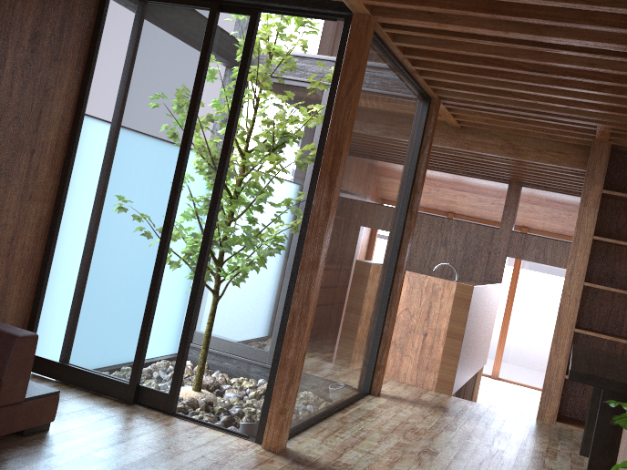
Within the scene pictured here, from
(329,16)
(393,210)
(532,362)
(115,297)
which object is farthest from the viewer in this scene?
(532,362)

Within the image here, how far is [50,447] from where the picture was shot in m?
3.54

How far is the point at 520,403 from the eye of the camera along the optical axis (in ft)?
31.9

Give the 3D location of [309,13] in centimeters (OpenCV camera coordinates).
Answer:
(-2, -119, 429)

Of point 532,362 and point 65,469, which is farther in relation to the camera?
point 532,362

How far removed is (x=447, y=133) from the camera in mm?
7346

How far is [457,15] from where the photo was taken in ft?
13.1

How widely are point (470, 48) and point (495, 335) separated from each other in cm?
745

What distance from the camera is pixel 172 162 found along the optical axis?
447 centimetres

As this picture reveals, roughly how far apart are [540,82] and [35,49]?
115 inches

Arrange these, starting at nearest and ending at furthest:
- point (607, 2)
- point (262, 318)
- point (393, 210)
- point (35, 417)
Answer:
point (607, 2) → point (35, 417) → point (393, 210) → point (262, 318)

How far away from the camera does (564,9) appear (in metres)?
3.58

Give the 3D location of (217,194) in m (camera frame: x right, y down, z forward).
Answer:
(-0.53, -0.22, 4.41)

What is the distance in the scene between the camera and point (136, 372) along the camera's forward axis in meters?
4.46

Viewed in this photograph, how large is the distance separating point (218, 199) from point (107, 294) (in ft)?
2.78

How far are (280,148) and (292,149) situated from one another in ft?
3.82

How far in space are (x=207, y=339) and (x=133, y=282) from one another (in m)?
1.12

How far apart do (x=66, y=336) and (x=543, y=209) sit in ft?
19.9

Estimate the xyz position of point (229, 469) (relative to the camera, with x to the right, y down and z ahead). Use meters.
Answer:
(-0.39, 1.07, 3.76)

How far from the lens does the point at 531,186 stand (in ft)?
29.9

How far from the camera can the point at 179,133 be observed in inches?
176

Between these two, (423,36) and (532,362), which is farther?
(532,362)
